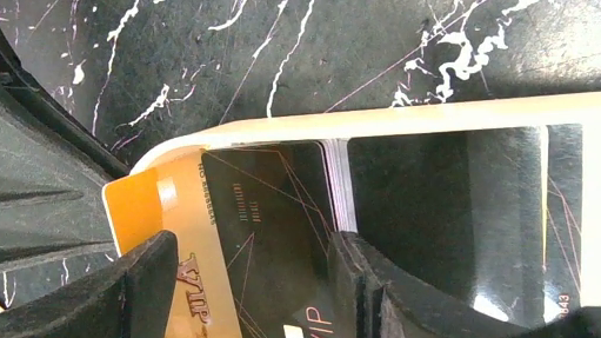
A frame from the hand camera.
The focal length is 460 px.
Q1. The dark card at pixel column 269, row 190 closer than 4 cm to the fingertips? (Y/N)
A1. Y

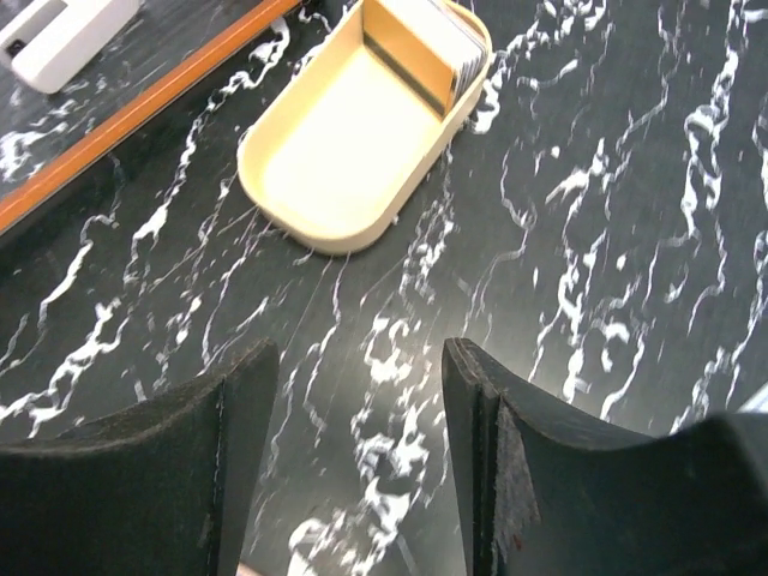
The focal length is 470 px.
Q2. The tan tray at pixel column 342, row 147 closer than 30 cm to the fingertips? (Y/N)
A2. Y

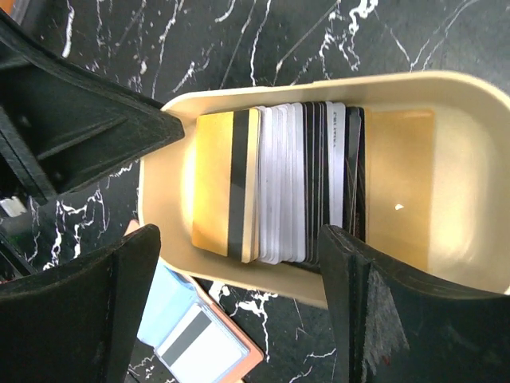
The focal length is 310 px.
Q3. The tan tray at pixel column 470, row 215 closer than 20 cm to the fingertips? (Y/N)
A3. Y

